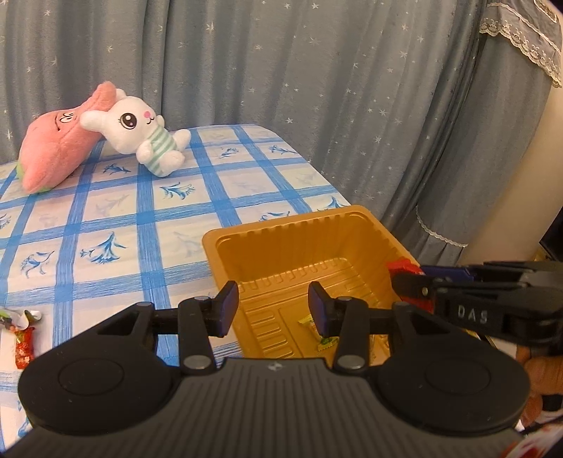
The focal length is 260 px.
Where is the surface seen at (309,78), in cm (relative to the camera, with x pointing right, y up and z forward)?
(10.2, 42.1, 68.2)

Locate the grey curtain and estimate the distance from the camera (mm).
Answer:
(281, 70), 660 mm

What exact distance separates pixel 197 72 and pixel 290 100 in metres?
0.298

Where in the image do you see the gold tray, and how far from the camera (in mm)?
(298, 225), 290 mm

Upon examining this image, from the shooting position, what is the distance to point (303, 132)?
0.799 m

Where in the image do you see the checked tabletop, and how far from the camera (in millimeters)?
(105, 225), 313 millimeters

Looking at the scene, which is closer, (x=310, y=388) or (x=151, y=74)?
(x=310, y=388)

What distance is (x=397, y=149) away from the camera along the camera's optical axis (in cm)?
97.0

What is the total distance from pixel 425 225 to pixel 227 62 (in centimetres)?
110.4

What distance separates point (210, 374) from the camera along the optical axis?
57 millimetres

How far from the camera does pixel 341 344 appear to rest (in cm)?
6.8

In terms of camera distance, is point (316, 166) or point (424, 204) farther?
point (424, 204)

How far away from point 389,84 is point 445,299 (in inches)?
36.93

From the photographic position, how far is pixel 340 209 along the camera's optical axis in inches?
12.60

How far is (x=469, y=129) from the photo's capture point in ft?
2.678

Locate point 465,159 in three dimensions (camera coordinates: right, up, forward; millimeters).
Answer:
(799, 266, 863)

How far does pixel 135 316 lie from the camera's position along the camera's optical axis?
0.083 meters

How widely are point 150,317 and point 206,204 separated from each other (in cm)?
31.1

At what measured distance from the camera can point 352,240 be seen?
332 millimetres

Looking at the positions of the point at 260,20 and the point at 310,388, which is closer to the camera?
the point at 310,388
